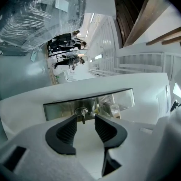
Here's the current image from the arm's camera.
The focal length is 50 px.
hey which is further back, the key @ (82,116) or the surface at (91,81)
the surface at (91,81)

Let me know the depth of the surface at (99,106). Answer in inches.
6.1 inches

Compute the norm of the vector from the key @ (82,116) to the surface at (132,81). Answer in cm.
23.9 centimetres

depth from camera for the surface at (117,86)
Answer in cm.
18.0 centimetres

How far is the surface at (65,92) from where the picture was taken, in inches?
5.6 inches

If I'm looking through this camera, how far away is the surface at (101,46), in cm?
213.5 centimetres

